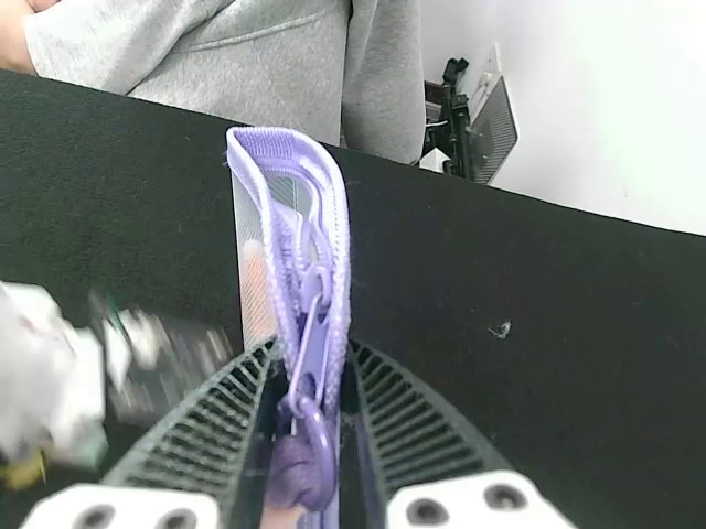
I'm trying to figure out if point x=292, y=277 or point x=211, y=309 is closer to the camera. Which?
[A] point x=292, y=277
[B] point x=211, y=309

[A] point x=292, y=277

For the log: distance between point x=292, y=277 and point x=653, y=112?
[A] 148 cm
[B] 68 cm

[B] 68 cm

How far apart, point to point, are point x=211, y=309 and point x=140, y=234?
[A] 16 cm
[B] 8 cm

[B] 8 cm

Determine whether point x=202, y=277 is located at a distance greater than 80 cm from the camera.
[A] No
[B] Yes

[A] No

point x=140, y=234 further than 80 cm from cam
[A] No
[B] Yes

[A] No

